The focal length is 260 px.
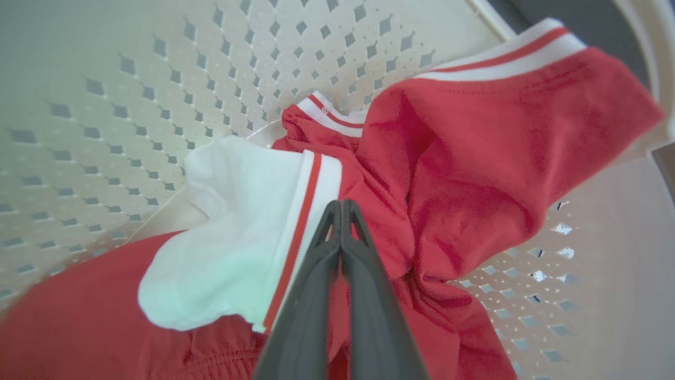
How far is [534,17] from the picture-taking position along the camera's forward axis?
0.823 feet

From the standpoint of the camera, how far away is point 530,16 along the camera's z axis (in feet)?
0.832
